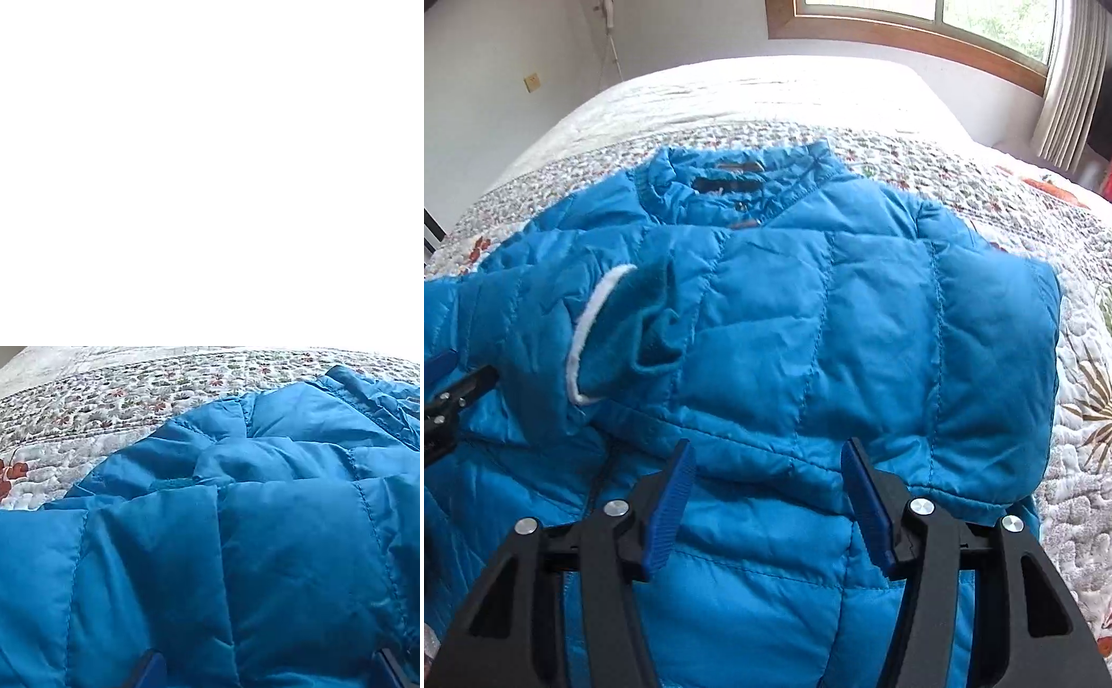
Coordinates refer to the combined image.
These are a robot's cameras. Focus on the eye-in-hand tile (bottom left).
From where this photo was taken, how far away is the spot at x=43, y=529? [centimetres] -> around 14.3 centimetres
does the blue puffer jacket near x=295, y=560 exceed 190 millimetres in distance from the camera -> no
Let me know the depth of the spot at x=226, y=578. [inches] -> around 4.8 inches
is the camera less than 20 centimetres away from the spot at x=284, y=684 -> yes
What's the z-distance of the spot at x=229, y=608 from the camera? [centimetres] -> around 11.7 centimetres
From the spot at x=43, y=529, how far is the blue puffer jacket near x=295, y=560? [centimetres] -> around 10.8 centimetres
